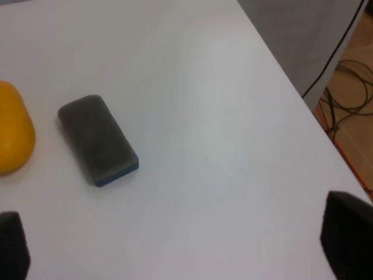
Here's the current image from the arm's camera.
**Distance of the grey-blue block at (97, 140) from the lens (centimeters)? No need to be exact. Format: JSON**
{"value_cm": 35}

**Tell me: the spot at pixel (353, 264) or the spot at pixel (29, 162), which is nearer the camera? Format: JSON**
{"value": "spot at pixel (353, 264)"}

**Calculate the distance from the grey-blue block at (97, 140) to the spot at pixel (98, 184). Answer in centimeters. No need to be exact. Format: JSON**
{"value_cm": 5}

**Which sits in front relative to the camera, the spot at pixel (98, 184) or the spot at pixel (98, 96)? Format: JSON**
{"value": "spot at pixel (98, 184)"}

